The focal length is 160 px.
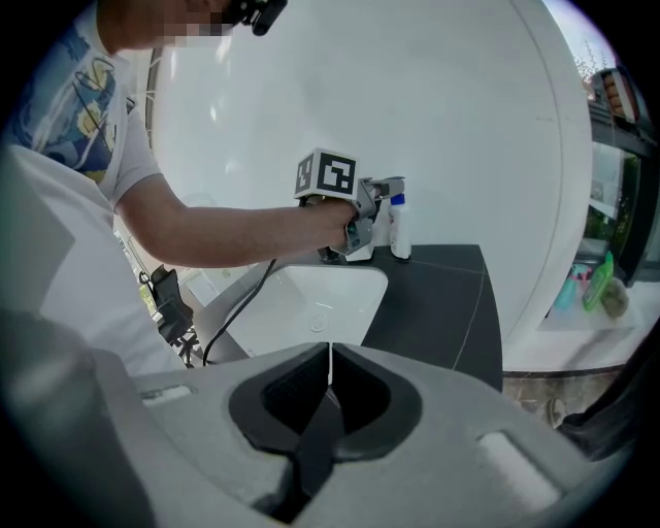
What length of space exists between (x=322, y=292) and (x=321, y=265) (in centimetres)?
8.8

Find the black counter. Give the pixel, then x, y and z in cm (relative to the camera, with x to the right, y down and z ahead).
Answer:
(443, 299), at (18.4, 5.7, 22.0)

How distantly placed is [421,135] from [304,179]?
0.266m

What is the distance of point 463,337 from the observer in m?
0.158

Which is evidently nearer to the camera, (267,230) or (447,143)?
(267,230)

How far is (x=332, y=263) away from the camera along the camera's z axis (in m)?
0.459

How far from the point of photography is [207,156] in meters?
0.579

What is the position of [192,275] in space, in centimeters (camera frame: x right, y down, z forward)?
(-135.4, 10.7, 122.3)

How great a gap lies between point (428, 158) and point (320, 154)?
24.5 centimetres

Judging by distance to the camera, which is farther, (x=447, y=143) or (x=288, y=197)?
(x=288, y=197)

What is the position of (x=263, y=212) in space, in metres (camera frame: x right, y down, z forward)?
(-0.087, -0.067, 0.185)

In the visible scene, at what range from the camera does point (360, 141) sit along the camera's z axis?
306mm

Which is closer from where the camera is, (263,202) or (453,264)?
(453,264)

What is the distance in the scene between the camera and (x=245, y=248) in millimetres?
173

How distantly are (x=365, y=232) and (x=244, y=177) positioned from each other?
1.937 feet

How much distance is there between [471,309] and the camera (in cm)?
18.1

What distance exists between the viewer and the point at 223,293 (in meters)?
0.542

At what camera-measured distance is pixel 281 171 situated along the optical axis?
45.8 cm
